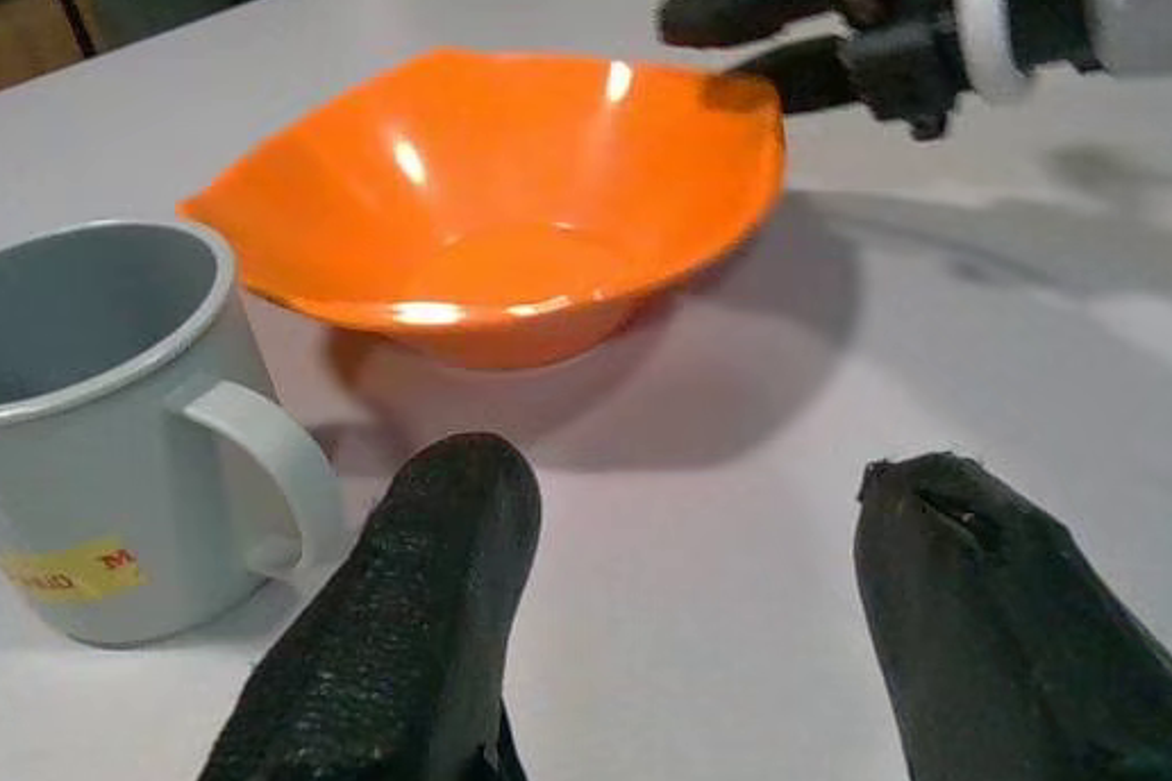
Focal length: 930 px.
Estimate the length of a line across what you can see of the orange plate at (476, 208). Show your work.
Physical size: about 17.2 cm
Opposite edges: (196, 195), (757, 223)
Apparent size = sqrt((757 - 196)^2 + (223 - 195)^2) = 562 px
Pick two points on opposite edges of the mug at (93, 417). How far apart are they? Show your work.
Physical size: about 10.3 cm
Opposite edges: (14, 246), (190, 624)
Apparent size = sqrt((190 - 14)^2 + (624 - 246)^2) = 417 px
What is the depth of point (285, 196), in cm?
31.3
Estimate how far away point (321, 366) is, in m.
0.304
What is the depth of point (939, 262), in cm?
33.3
